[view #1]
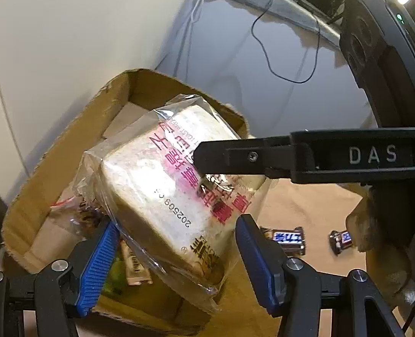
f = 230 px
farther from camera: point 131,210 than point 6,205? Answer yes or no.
no
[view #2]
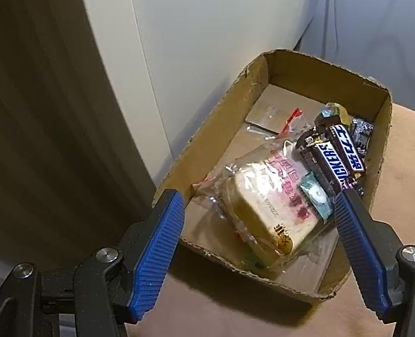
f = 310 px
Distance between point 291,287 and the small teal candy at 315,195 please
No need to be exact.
Estimated: 9 cm.
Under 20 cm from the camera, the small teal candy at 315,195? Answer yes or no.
no
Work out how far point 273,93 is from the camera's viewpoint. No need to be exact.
Somewhere near 39 cm.
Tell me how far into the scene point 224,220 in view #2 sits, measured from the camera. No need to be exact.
Looks like 31 cm.
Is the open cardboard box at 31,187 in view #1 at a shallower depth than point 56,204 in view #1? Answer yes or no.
yes
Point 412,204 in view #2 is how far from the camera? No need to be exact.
Estimated at 29 cm.
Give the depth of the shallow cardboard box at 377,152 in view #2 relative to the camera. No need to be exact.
Somewhere near 28 cm.
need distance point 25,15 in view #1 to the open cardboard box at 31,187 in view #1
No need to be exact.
My estimate is 13 cm.
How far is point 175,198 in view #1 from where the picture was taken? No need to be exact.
Approximately 11 cm.
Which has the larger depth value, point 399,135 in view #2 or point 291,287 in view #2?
Looks like point 399,135 in view #2.
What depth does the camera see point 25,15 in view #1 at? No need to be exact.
Looks like 8 cm.
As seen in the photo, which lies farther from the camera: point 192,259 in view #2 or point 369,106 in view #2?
The more distant is point 369,106 in view #2.
